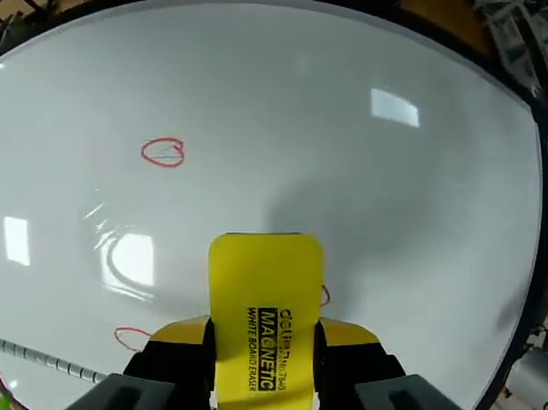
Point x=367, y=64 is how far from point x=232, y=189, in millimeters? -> 155 millimeters
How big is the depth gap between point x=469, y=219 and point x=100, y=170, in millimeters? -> 30 millimeters
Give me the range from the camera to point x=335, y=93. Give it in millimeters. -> 175 millimeters
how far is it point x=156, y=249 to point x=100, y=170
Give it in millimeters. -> 80 millimeters
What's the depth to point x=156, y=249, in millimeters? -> 166 millimeters
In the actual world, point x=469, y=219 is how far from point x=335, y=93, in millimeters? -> 178 millimeters
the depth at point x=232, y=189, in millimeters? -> 170 millimeters
